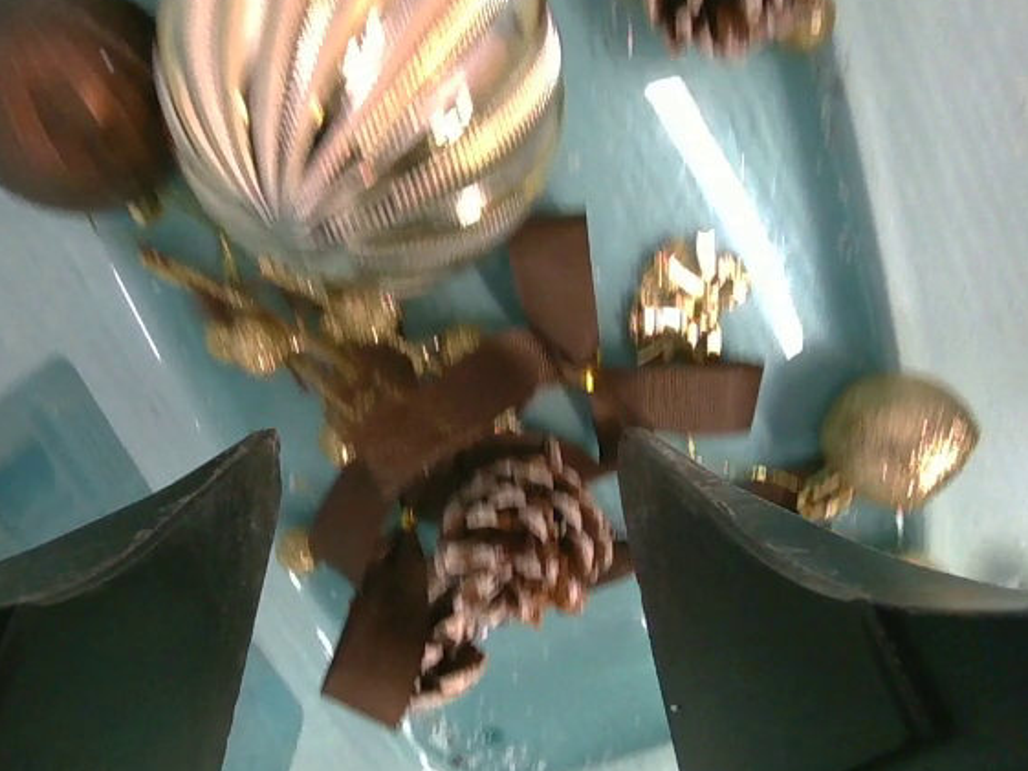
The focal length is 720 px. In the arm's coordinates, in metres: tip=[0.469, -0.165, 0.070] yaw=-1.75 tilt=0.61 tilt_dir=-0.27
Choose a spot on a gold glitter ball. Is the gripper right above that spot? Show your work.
Gold glitter ball: pixel (900, 436)
Spot straight below the gripper: (443, 408)
Offset right in the image ≈ 0.121 m
Offset up in the image ≈ -0.015 m
Image right, in the arm's axes = (cos(yaw), sin(yaw)) = (cos(-1.75), sin(-1.75)) = (-0.178, -0.984)
Image up, in the arm's axes = (-sin(yaw), cos(yaw)) = (0.984, -0.178)
Move = offset right × image right + offset up × image up = 0.121 × (-0.178, -0.984) + (-0.015) × (0.984, -0.178) = (-0.036, -0.116) m
New position = tip + move = (0.469, -0.165) + (-0.036, -0.116) = (0.433, -0.281) m
Length of the move = √((-0.036)² + (-0.116)²) = 0.121 m
Lined up (within 0.02 m)? 0.121 ≥ 0.02, so no
